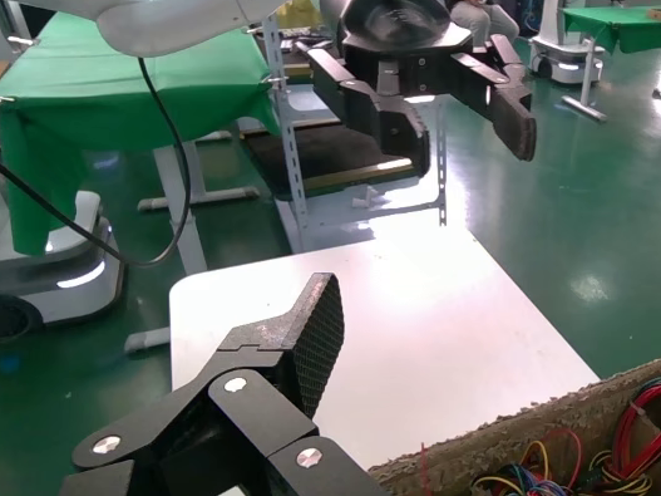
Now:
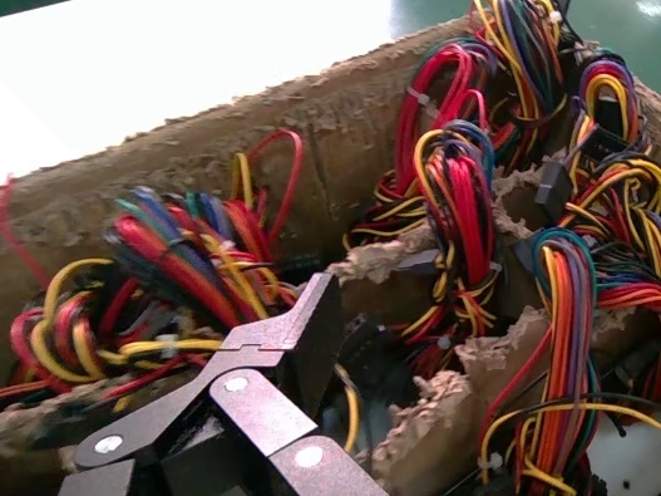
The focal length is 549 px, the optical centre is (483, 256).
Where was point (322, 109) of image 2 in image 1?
[582, 414]
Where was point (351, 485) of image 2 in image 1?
on the gripper
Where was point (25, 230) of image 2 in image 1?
[423, 480]
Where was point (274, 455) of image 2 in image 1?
on the gripper
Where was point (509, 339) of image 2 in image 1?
out of view
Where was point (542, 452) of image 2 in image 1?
out of view
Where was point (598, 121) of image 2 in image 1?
out of view
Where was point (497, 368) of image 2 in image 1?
out of view
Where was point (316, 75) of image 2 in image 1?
[583, 394]
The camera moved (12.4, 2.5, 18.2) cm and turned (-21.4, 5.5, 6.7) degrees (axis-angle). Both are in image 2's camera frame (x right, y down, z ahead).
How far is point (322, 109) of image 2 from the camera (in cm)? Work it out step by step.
Match in image 1: (582, 414)
Lens distortion: small
With the camera's turn undone = (582, 414) rotated by (21.4, -5.5, -6.7) degrees = (531, 195)
Disparity in x = 531 - 322 = 209 px
Pixels from centre = 531 - 483 = 48 px
Depth = (focal length * move right - pixels from centre * move ahead) / disparity = (549 * 12.4 - 48 * 18.2) / 209 = (6807.6 - 873.6) / 209 = 5934 / 209 = 28.4 cm
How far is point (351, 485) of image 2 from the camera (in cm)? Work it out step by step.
Match in image 1: it moves with the camera, so can't triangulate
Estimated depth ~ 7.5 cm
